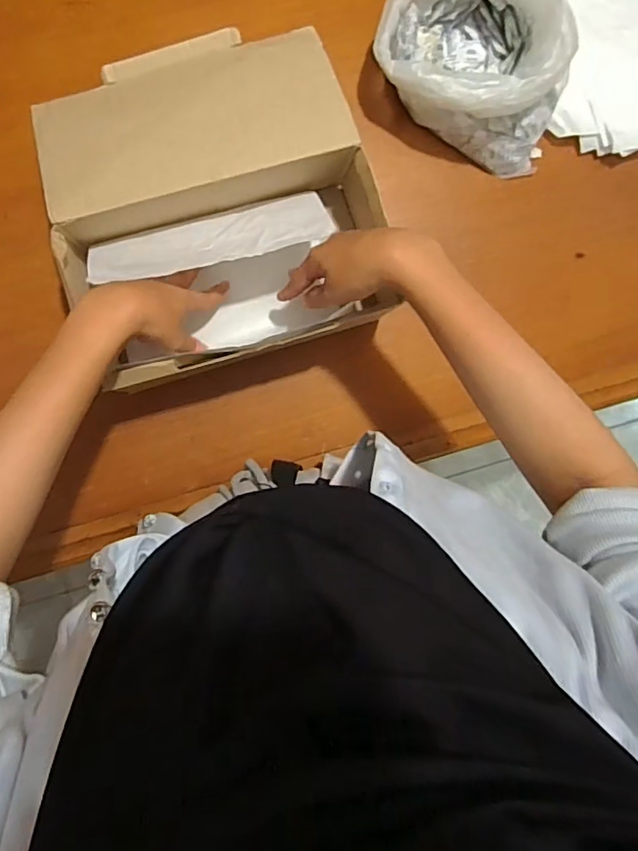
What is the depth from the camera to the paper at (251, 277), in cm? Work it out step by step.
Edges: (89, 284), (336, 223)
Physical span across the view ≈ 23.5 cm
Span in pixels = √((336 − 89)² + (284 − 223)²) = 254 px
Focal length ≈ 550 px
Distance = focal length × physical span / span in pixels = 550 × 23.5 / 254 = 50.9 cm
